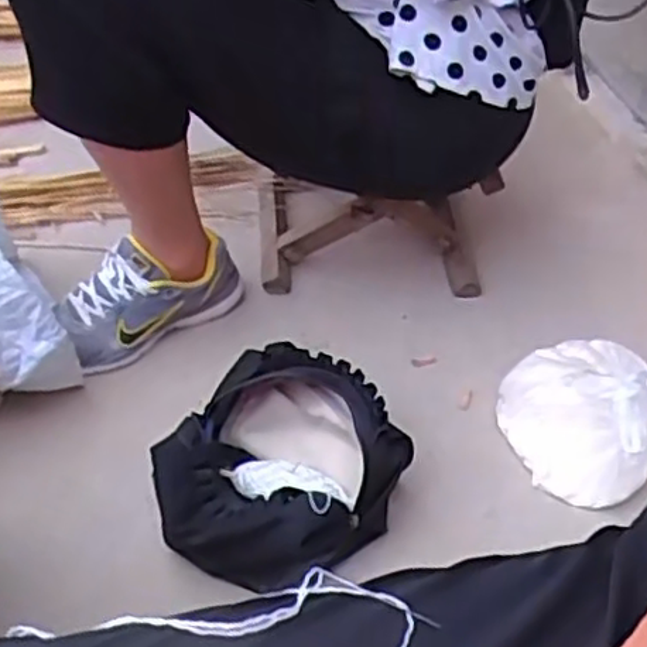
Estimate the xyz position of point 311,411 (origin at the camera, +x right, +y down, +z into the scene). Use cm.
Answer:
(-1.1, 8.6, 84.2)

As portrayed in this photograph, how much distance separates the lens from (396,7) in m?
0.804

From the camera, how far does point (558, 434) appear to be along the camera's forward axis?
2.848ft

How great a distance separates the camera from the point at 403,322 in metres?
1.057

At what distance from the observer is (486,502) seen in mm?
869

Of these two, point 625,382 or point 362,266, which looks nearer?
point 625,382

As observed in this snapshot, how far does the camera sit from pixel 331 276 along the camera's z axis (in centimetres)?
110.0

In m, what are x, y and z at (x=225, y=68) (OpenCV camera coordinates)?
(-0.085, -0.222, 0.755)

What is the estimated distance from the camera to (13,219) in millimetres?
1139

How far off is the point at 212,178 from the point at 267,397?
17.96 inches

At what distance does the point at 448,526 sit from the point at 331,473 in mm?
131

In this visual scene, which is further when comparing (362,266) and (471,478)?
(362,266)

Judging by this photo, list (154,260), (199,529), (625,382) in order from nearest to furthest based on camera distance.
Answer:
(199,529) < (625,382) < (154,260)

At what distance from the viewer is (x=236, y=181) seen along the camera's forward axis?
121.3cm

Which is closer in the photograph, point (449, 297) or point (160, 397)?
point (160, 397)

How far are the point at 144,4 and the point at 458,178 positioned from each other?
368 millimetres

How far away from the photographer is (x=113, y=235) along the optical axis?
45.71 inches

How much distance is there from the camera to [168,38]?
0.722 m

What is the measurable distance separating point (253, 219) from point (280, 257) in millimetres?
119

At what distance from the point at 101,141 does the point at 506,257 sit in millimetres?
574

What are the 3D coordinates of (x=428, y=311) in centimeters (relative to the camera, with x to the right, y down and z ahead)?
(13.3, -1.5, 107.6)

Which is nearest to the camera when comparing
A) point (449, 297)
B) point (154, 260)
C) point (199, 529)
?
point (199, 529)

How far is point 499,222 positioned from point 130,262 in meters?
0.518
